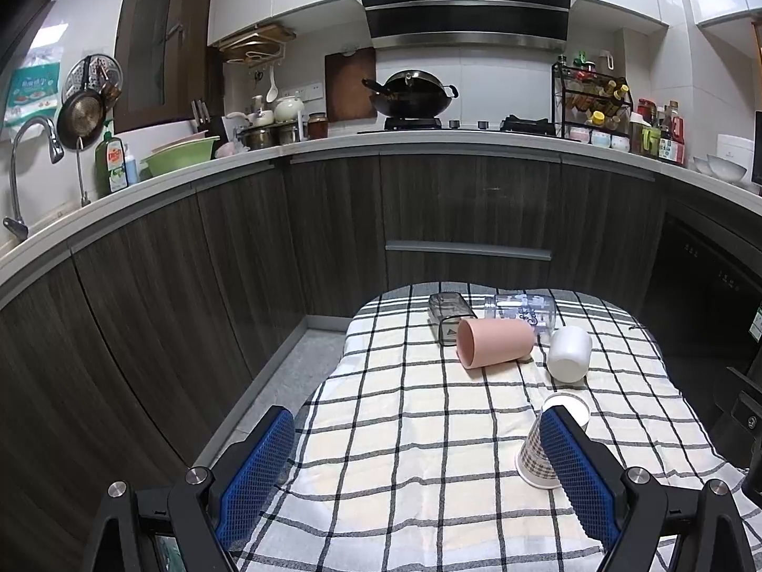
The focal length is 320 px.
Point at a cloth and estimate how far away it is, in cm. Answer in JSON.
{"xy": [404, 529], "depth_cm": 27.0}
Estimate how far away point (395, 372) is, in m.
0.473
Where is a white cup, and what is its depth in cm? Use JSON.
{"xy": [571, 345], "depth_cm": 42.0}
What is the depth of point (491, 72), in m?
1.139
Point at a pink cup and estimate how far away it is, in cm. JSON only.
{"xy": [483, 341], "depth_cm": 44.1}
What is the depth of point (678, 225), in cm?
73.5
